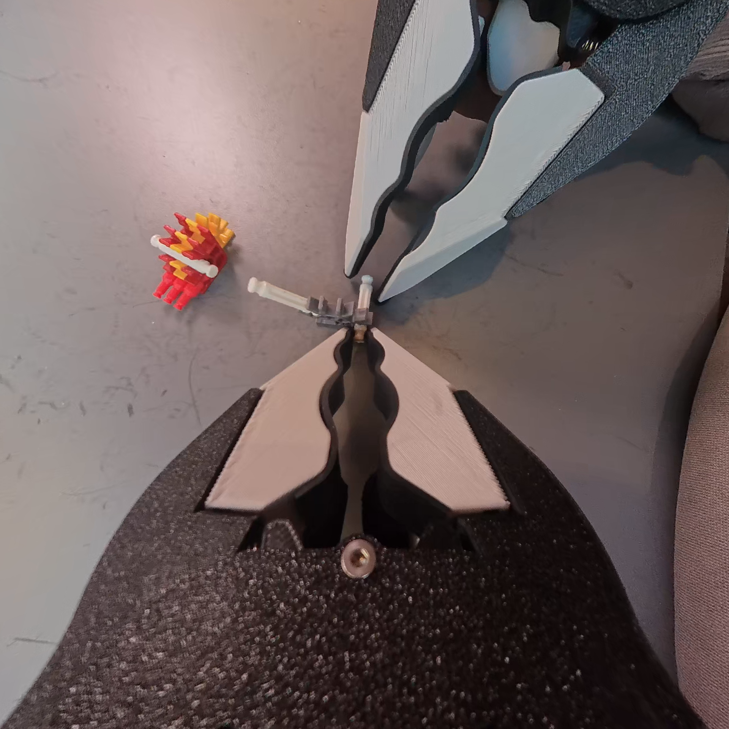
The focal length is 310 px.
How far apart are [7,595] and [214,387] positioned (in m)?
0.11

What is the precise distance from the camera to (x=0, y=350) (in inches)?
5.79

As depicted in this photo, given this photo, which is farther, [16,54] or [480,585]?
[16,54]

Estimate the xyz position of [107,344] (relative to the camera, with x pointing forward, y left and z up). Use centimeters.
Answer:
(15.0, 12.6, 1.0)

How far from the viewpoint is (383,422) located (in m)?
0.15

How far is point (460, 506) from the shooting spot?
64 mm

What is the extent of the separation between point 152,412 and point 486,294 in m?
0.18

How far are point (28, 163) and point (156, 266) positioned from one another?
0.324 ft

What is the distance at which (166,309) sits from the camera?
0.510 feet

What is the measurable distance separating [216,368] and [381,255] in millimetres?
103

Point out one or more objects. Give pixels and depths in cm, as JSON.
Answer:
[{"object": "grey desk", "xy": [98, 118], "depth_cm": 17.8}, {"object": "grey connector", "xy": [339, 313], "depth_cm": 14.3}]

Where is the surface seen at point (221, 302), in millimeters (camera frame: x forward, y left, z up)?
(157, 74, 32)

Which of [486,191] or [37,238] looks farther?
[37,238]

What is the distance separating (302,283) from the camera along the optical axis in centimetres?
16.1

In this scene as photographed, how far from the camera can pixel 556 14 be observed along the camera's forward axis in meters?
0.10

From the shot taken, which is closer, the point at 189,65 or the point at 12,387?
the point at 12,387

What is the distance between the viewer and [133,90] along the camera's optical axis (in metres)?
0.18

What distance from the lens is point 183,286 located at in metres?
0.15
